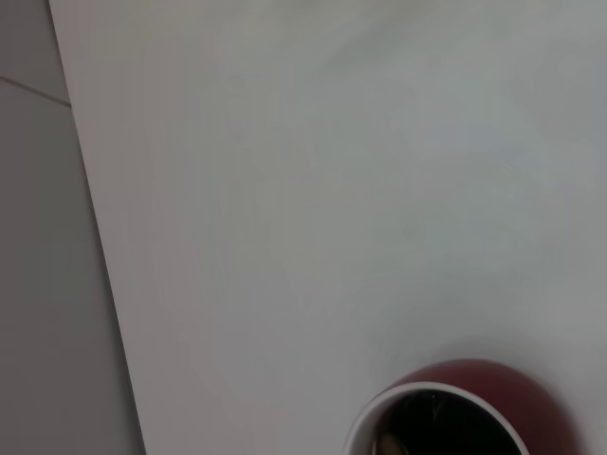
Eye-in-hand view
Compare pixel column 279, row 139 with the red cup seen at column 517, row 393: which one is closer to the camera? The red cup seen at column 517, row 393.
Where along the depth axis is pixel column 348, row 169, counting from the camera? Roughly 36.3 cm.
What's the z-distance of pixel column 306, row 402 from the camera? Roughly 35.4 cm.
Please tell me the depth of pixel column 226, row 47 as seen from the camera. Roughly 43.5 cm.
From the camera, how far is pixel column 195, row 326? Roughly 40.9 cm.
